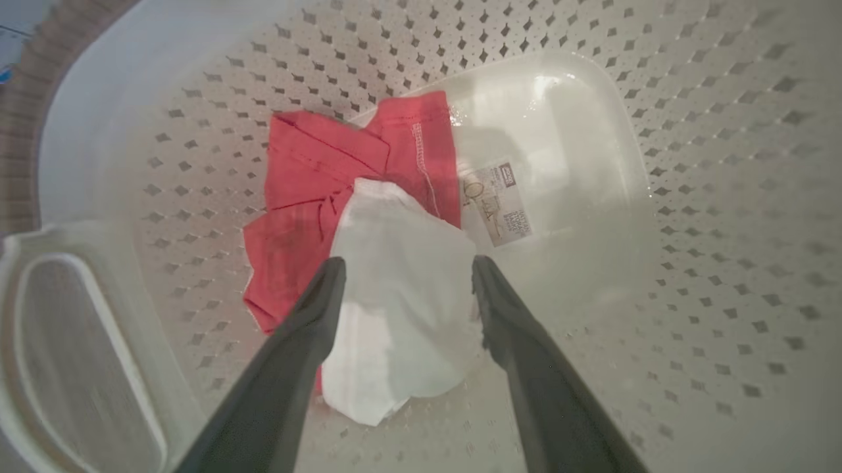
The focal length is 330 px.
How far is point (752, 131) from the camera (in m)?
0.114
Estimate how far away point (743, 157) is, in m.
0.122
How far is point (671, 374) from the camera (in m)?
0.164
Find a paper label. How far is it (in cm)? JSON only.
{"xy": [489, 184], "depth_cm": 23.9}
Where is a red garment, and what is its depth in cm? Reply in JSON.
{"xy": [325, 153], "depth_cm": 20.3}
